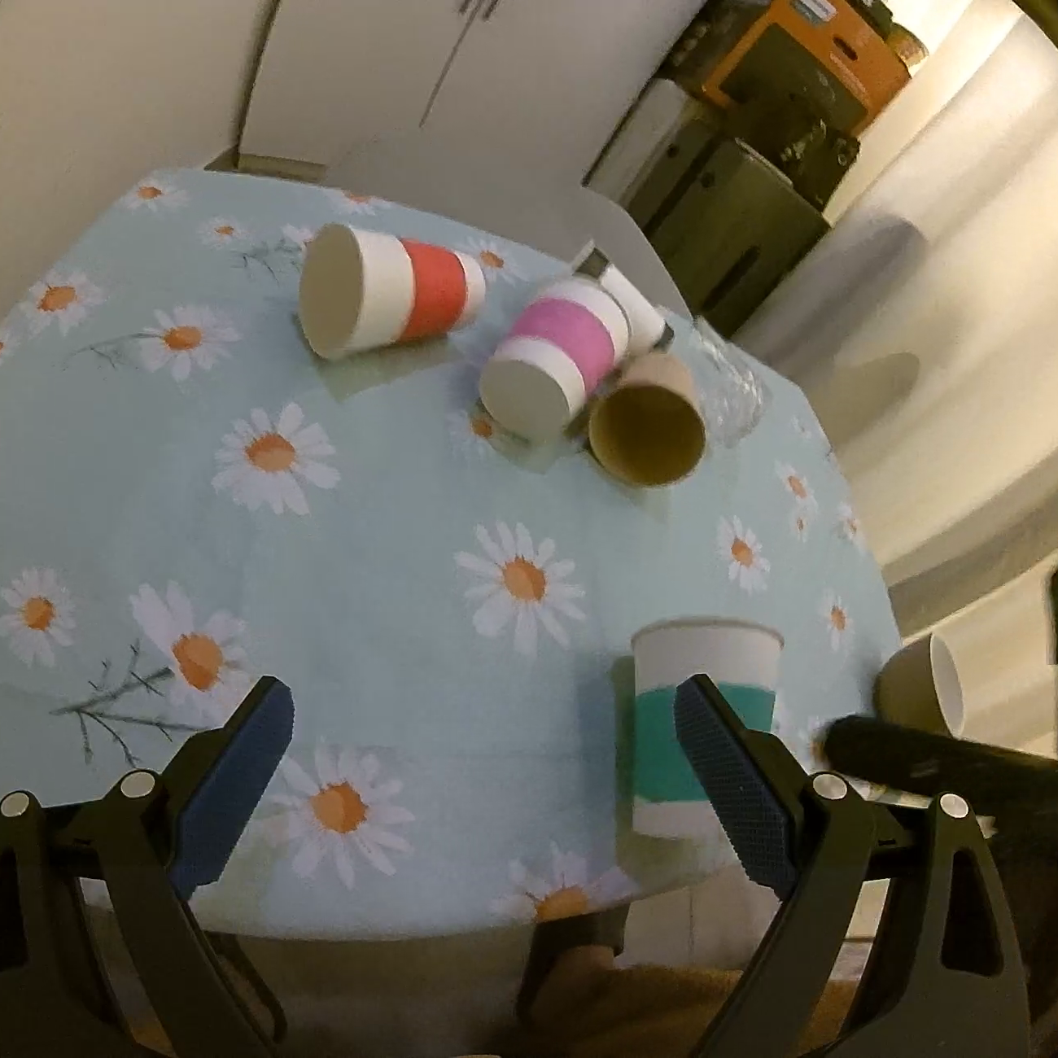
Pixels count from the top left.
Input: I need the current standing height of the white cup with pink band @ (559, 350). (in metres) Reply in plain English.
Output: It stands 0.065 m high.
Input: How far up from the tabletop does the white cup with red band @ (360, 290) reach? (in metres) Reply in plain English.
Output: Its top is 0.069 m up.
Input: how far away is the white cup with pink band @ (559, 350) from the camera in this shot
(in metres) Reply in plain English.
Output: I'd estimate 0.248 m.
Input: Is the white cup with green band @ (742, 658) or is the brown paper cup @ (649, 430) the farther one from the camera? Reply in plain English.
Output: It's the brown paper cup.
